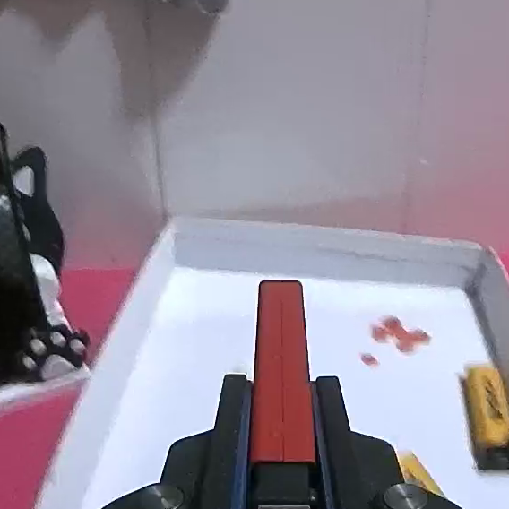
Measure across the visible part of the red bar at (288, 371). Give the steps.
Physical span: about 1.2 cm
Opposite edges: (254, 371), (308, 371)
Span in the image = 308 - 254 = 54 px
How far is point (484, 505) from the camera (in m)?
0.26
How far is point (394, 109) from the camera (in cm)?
39.8
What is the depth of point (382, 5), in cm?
35.5
